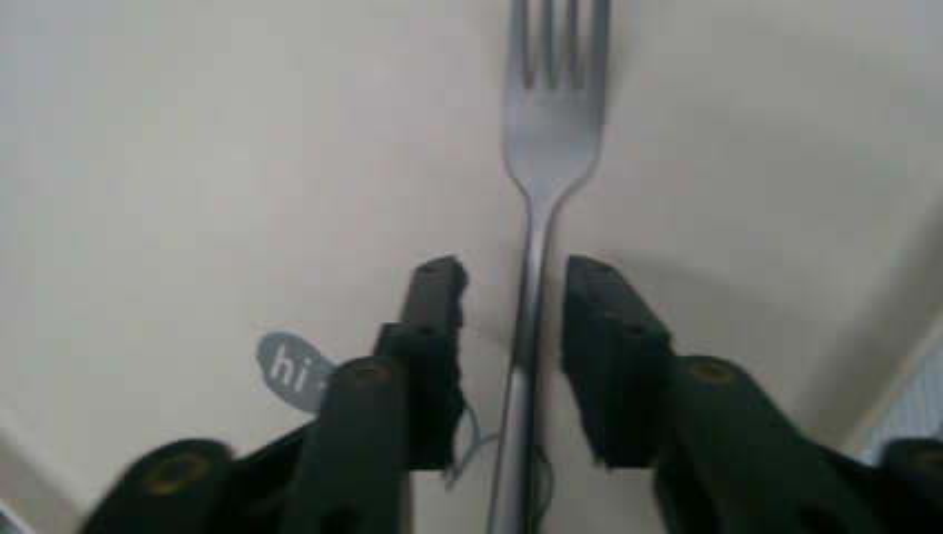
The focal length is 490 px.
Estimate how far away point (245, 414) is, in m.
0.14
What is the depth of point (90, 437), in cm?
15.5
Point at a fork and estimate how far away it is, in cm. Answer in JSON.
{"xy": [552, 103], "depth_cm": 12.2}
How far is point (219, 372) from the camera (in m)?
0.14
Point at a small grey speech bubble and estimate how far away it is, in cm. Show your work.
Position in the image: (296, 368)
Opposite edges: (280, 396), (303, 339)
Size in pixels = √((303 - 280)² + (396 - 339)²) = 61 px
Real size ≈ 1.8 cm
Depth = focal length · real size / size in pixels = 490 · 1.8 / 61 = 14.5 cm
